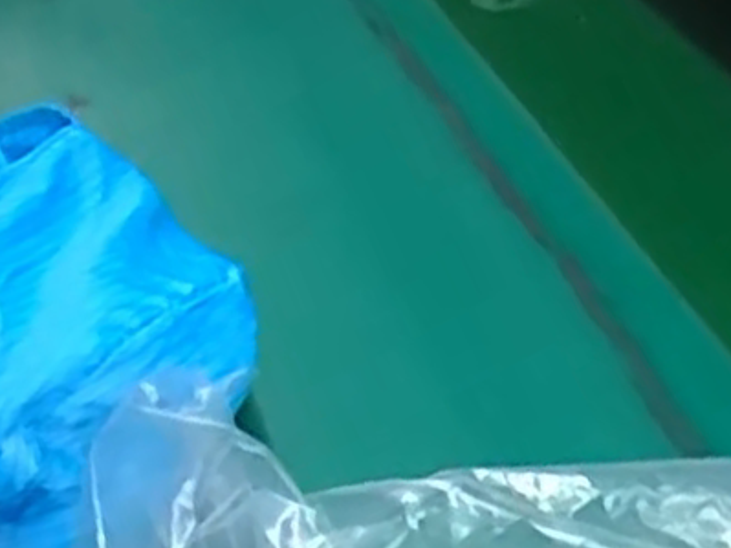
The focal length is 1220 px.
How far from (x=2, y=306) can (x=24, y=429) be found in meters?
0.05

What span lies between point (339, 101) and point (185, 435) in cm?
41.0

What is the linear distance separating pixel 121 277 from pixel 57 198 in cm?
6.7

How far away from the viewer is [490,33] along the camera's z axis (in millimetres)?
894

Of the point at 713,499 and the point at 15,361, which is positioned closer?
the point at 713,499

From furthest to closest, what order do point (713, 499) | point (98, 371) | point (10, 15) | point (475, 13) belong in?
point (475, 13), point (10, 15), point (98, 371), point (713, 499)

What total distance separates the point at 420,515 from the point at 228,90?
0.50 metres

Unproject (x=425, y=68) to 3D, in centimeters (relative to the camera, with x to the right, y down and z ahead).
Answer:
(3.6, -12.3, 73.4)

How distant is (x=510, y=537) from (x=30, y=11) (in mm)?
515

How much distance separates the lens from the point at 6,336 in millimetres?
383

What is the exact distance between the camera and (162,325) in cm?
38.5

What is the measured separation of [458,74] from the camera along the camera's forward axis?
0.78 meters

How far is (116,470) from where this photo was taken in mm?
344

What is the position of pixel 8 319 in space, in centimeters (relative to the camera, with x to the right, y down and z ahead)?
(-11.5, 1.5, 38.8)

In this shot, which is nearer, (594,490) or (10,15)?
(594,490)

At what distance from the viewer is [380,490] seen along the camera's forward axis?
29.7 centimetres

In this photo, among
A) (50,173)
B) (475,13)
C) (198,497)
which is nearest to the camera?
(198,497)

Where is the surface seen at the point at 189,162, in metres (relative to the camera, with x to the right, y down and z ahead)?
(-0.111, -0.070, 0.763)

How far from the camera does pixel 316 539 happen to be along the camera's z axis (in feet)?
0.97

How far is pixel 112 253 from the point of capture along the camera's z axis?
41.1cm

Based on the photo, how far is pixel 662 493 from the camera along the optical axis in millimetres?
295

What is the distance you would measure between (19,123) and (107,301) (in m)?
0.17

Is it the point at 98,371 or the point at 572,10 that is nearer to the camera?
the point at 98,371
